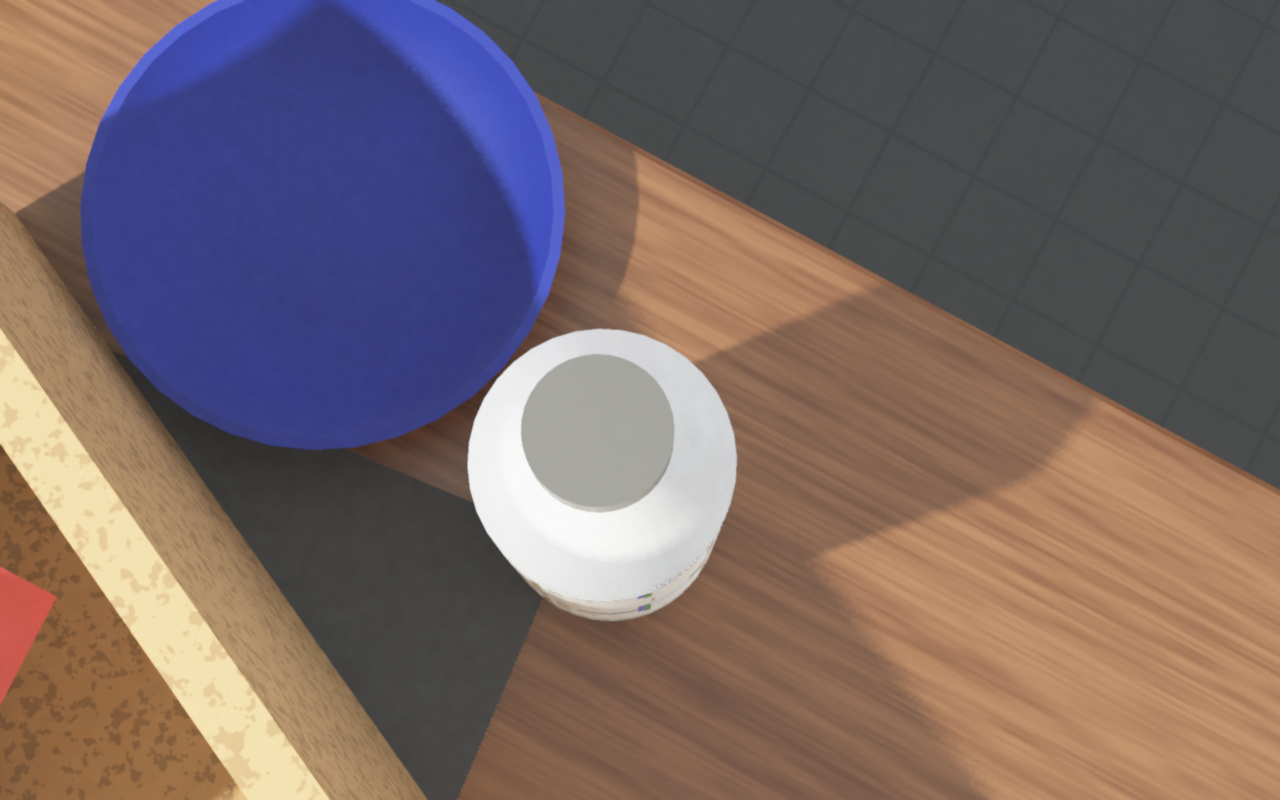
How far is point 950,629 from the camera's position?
641mm

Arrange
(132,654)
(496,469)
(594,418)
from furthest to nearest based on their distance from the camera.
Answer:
(132,654) > (496,469) > (594,418)

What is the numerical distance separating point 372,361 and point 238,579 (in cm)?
9.4

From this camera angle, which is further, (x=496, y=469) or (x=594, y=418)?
(x=496, y=469)

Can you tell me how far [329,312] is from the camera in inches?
25.50

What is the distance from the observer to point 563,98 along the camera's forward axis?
1408 mm

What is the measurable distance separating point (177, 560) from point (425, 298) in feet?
0.560

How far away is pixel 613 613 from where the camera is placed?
0.594m

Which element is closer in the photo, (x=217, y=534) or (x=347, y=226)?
(x=217, y=534)

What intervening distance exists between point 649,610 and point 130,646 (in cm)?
14.1

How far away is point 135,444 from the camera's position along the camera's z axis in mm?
559

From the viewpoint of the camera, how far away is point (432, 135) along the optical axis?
25.71 inches

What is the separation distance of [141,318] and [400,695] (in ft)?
0.402

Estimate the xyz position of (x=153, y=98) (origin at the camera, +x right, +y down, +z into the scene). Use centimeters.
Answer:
(-13.1, -8.1, 63.8)

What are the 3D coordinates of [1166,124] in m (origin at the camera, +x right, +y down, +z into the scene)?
(0.313, -0.164, 1.405)

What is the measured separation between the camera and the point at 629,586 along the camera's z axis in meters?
0.509

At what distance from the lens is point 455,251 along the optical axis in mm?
650
